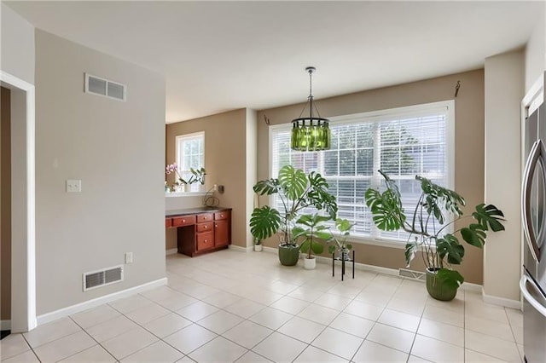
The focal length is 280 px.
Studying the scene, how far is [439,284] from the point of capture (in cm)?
303

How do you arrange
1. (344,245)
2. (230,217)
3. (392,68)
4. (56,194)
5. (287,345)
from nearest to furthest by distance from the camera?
1. (287,345)
2. (56,194)
3. (392,68)
4. (344,245)
5. (230,217)

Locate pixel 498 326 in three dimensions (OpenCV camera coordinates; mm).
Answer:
(2015, 1299, 2490)

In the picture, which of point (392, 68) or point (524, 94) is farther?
point (392, 68)

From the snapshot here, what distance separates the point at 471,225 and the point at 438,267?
644mm

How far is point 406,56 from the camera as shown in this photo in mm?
3020

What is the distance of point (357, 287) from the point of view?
3457 mm

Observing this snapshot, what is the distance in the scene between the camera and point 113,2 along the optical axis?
210 centimetres

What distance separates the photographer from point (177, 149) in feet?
21.3

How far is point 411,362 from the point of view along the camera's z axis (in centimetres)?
200

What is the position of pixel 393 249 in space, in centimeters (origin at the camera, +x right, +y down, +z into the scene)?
(169, 95, 390)

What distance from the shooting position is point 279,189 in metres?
4.71

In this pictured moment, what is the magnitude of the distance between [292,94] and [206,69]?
148 centimetres

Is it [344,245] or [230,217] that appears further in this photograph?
[230,217]

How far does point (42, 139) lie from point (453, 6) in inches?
143

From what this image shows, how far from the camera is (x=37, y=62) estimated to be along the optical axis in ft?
8.22

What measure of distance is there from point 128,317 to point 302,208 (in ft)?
9.31

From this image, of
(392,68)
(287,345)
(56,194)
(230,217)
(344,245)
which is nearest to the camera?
(287,345)

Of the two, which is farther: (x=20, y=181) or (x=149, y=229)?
(x=149, y=229)

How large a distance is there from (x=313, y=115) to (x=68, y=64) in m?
3.35

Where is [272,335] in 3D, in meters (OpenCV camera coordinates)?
(0.00, 1.30, 2.36)

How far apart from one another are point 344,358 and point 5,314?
9.53ft

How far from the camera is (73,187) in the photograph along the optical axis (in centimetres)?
274
